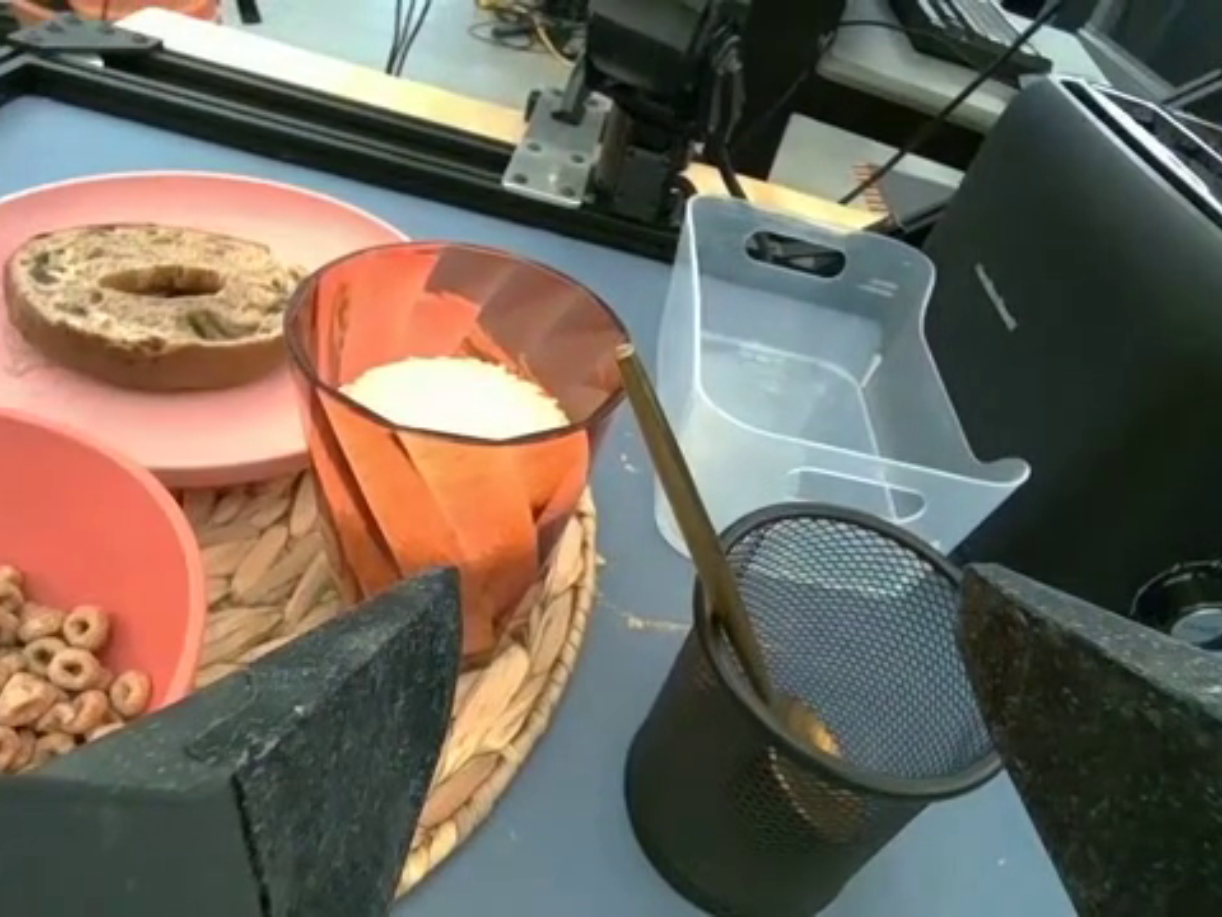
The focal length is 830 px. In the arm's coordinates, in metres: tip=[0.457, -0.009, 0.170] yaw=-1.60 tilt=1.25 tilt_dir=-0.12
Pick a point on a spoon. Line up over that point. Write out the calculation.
Spoon: at (683, 497)
Going straight down, the gripper lands: below the picture
Offset right in the picture ≈ 0.006 m
Offset up in the picture ≈ 0.056 m
Picture right, in the arm's axes = (cos(yaw), sin(yaw)) = (cos(-1.60), sin(-1.60)) = (-0.029, -1.000)
Picture up, in the arm's axes = (-sin(yaw), cos(yaw)) = (1.000, -0.029)
Move = offset right · picture right + offset up · picture up = 0.006 · (-0.029, -1.000) + 0.056 · (1.000, -0.029) = (0.056, -0.008) m
New position = tip + move = (0.457, -0.009) + (0.056, -0.008) = (0.513, -0.017) m
Length of the move = √(0.056² + (-0.008)²) = 0.057 m
Lined up before moving (within 0.02 m)? 0.057 ≥ 0.02, so no
